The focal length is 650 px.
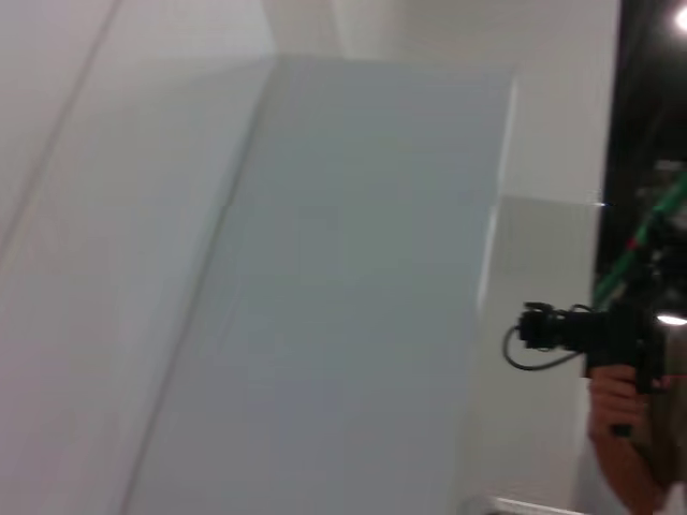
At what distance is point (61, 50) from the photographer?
1.855ft

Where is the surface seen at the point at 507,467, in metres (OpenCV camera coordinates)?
(0.506, 0.615, 1.955)

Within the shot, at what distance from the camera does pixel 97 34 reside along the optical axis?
609 mm

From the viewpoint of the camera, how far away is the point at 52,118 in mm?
568

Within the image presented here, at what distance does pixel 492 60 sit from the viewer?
2.490 meters

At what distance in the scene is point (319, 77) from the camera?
102.2cm

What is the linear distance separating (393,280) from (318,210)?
0.493 feet

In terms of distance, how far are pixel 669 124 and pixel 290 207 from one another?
16.501ft

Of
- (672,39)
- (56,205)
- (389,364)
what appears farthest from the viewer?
(672,39)

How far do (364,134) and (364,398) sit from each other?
1.281 ft

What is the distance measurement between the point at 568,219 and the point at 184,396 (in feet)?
5.764

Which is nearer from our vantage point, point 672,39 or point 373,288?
point 373,288

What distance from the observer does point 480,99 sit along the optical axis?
0.989 metres

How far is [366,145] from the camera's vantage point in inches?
38.14

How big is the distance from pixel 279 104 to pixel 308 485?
1.832 ft

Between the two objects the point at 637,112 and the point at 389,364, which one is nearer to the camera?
the point at 389,364

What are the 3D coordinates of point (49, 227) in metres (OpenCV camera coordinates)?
(-0.256, -0.029, 0.589)

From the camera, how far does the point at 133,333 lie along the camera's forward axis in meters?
0.772

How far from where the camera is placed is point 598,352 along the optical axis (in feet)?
3.007

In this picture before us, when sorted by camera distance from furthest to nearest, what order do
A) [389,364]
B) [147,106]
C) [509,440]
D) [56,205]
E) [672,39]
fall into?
[672,39] > [509,440] > [389,364] > [147,106] > [56,205]

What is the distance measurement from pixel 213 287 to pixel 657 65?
4683mm

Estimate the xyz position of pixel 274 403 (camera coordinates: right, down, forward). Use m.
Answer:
(-0.080, 0.185, 0.842)

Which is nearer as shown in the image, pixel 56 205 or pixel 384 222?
pixel 56 205
